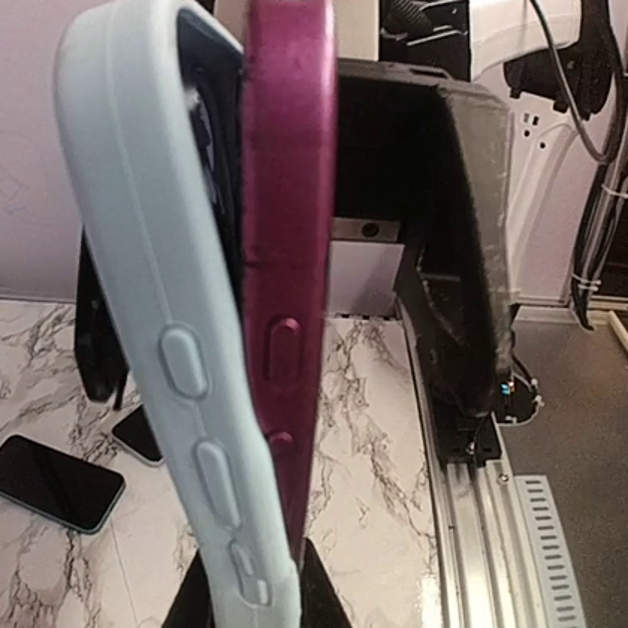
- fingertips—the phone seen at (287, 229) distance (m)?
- 0.075 m
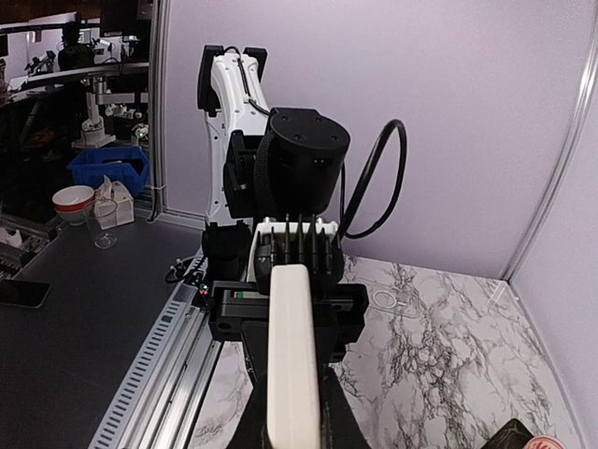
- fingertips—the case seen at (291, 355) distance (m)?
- 0.019 m
